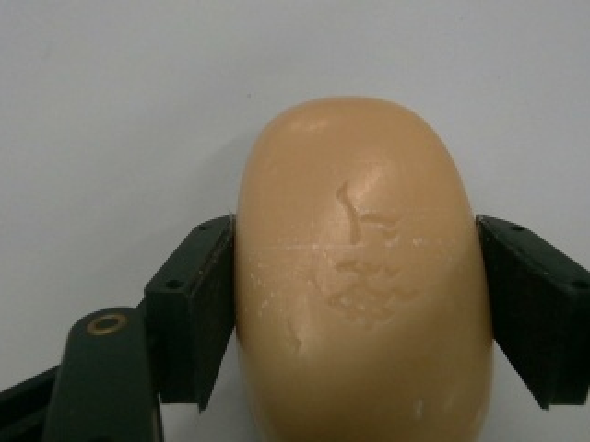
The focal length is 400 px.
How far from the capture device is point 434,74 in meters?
0.147

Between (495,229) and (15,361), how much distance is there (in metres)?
0.131

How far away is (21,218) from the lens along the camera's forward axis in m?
0.130

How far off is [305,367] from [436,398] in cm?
2.6

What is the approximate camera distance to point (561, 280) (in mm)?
67

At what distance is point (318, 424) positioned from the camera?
74 millimetres

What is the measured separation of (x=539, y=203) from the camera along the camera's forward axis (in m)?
0.127

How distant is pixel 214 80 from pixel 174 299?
104 mm

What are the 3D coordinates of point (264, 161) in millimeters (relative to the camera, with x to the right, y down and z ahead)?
(-7, -14, 94)

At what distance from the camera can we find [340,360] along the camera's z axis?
74mm

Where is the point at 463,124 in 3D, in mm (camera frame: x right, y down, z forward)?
(60, -34, 139)

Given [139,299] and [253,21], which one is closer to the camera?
[139,299]

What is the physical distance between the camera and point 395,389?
0.241 ft

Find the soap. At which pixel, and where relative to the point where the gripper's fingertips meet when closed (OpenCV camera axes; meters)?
[364,267], offset (-0.001, 0.002, -0.033)

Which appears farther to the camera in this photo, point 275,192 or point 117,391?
point 275,192

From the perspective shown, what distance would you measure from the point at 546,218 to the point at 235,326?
0.104 m

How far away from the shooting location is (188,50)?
153 mm

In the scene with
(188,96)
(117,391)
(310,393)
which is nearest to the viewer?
(117,391)
